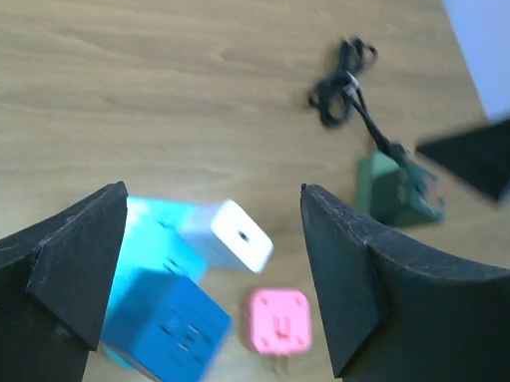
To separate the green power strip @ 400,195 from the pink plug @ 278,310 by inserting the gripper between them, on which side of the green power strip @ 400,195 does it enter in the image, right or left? Left.
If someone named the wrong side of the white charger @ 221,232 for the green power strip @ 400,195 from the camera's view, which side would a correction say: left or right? Right.
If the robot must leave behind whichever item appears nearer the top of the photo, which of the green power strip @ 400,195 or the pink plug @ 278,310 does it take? The pink plug.
